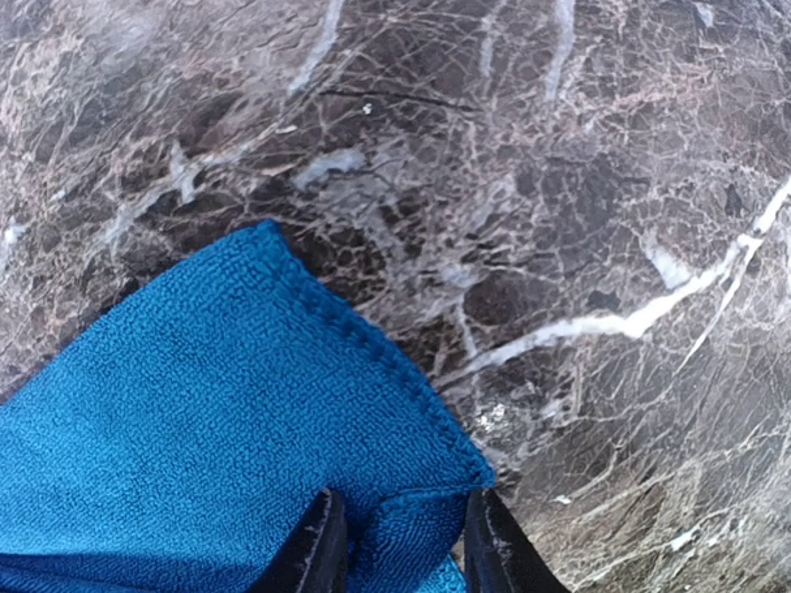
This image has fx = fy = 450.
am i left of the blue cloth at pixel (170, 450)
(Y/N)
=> N
